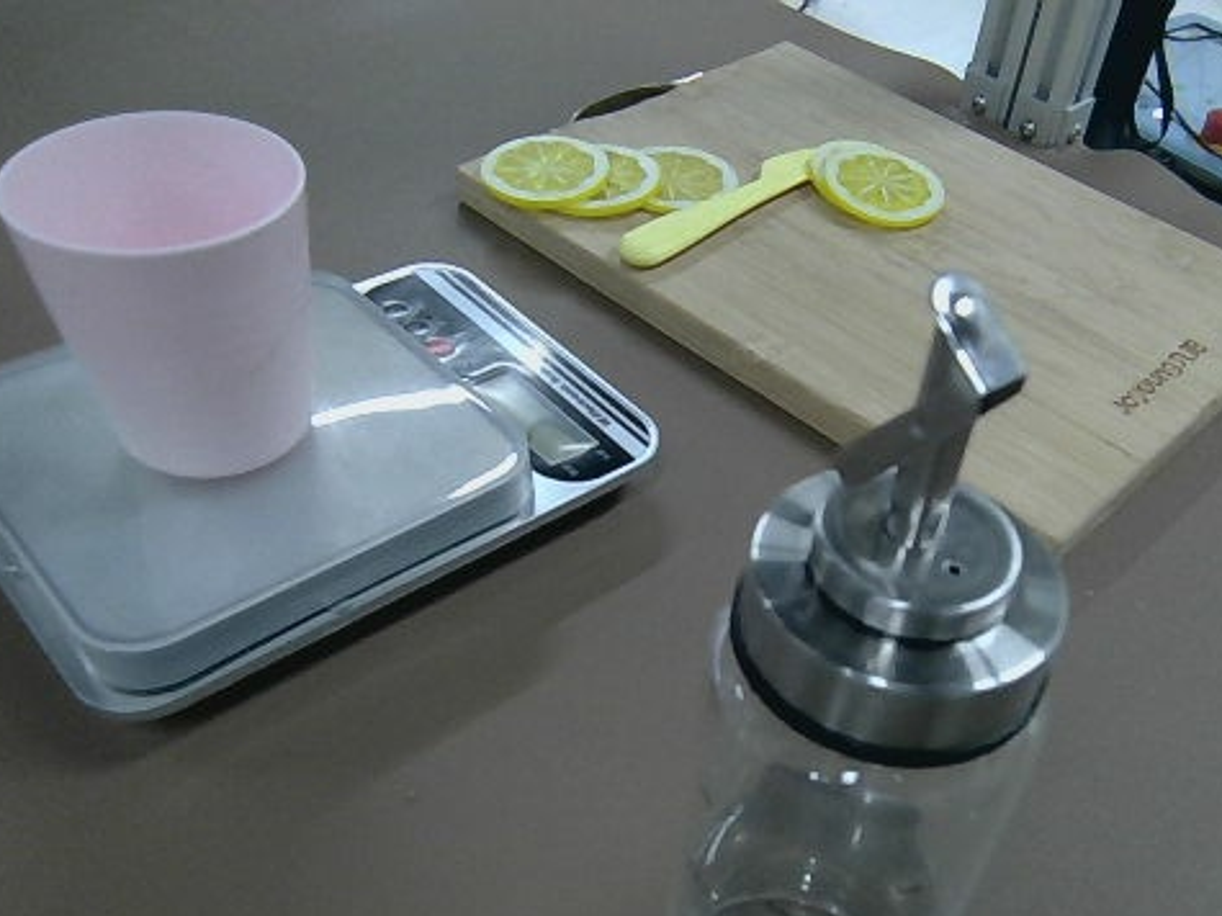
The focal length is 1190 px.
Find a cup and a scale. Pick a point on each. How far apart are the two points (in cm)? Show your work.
Cup: pixel (158, 225), depth ~ 35.1 cm
Scale: pixel (461, 430), depth ~ 39.0 cm
Gap across the image ~ 9.7 cm
Depth gap = 39.0 - 35.1 = 3.9 cm
Straight-line distance = sqrt(gap across the image**2 + depth gap**2) = sqrt(9.7**2 + 3.9**2) = 10.5 cm
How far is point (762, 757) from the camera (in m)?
0.191
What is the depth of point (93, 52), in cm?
61.8
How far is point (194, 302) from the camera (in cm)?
30.5
